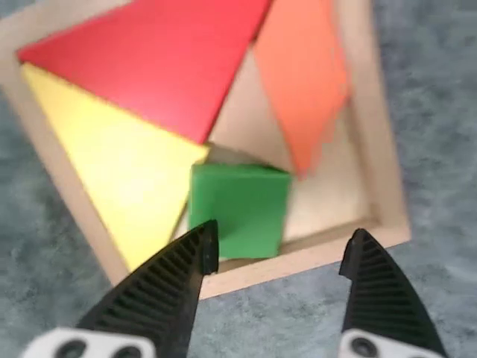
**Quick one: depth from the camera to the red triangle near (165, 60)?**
0.113 m

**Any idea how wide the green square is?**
0.036 m

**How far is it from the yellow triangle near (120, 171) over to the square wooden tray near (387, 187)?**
0.100 m

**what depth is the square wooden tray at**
0.125 m

